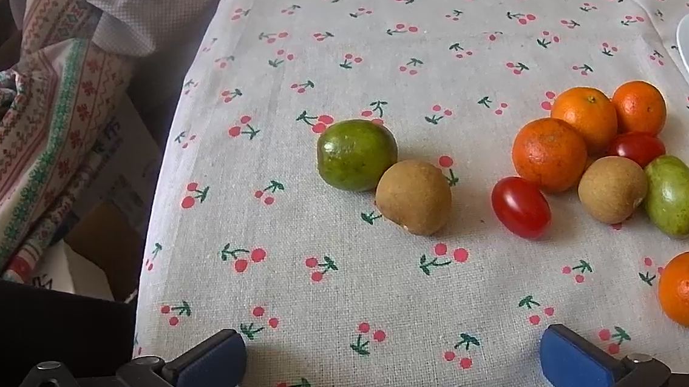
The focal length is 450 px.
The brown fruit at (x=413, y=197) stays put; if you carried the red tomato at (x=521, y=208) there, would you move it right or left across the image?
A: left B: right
A
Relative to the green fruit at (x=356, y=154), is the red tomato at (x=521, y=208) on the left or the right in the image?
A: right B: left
A
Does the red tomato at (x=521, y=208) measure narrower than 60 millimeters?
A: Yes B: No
A
